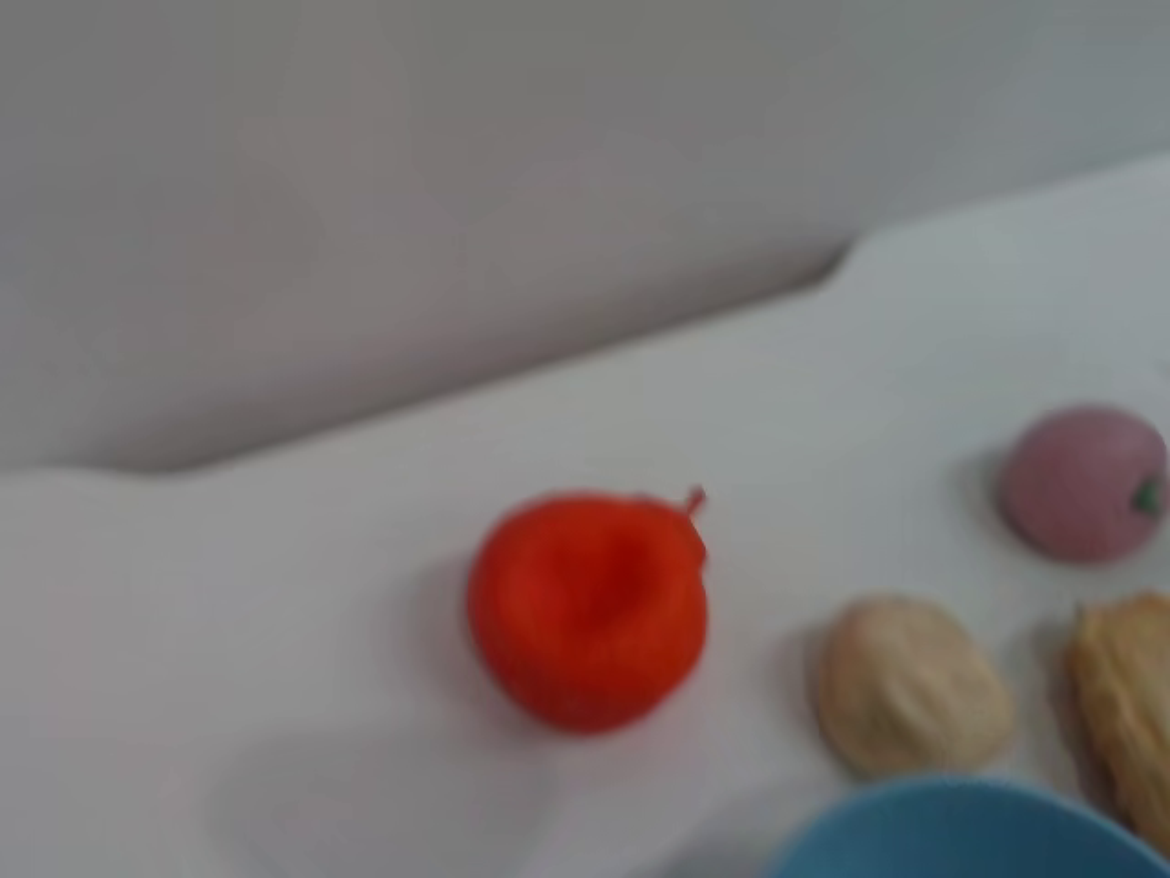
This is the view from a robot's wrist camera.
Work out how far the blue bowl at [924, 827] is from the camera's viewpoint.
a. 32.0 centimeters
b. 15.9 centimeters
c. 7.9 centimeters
a

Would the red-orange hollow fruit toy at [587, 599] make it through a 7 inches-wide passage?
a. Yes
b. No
a

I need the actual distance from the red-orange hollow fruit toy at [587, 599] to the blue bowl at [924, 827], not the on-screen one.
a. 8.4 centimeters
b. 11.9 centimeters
b

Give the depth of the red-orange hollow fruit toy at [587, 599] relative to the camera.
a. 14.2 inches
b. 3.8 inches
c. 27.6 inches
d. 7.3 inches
a

